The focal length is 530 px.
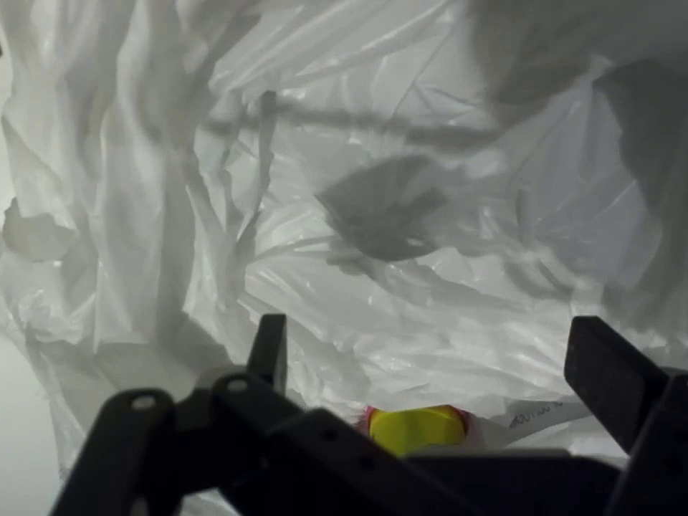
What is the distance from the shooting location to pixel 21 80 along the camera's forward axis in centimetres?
17.0

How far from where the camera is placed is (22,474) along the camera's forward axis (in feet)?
1.233

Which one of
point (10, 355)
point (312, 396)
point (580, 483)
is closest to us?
point (580, 483)

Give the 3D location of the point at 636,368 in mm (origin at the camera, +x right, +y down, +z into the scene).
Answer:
(70, 27, 128)

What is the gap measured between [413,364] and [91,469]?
0.151 metres

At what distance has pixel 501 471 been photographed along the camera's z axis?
92mm

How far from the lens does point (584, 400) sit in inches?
5.96

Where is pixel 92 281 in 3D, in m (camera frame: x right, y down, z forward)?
(-0.092, 0.009, 0.190)

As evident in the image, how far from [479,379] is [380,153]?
10.6 centimetres

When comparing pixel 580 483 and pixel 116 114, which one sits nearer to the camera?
pixel 580 483

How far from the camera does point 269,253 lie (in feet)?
0.671

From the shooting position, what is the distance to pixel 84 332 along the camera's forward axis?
0.648 ft

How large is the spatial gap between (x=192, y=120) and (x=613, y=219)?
0.144m

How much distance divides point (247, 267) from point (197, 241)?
0.023 metres

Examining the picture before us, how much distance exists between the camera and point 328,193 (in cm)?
18.5

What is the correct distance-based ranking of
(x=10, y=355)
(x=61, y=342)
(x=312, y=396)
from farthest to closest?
(x=10, y=355) > (x=312, y=396) > (x=61, y=342)

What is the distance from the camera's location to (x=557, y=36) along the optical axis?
0.148 m

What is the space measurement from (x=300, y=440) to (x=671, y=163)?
0.148 metres

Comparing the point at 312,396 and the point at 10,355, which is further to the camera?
the point at 10,355

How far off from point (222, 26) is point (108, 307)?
110 mm

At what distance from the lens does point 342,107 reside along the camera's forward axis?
0.541 feet

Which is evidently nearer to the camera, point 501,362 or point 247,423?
point 247,423

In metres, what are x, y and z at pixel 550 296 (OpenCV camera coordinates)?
(0.076, 0.014, 0.198)
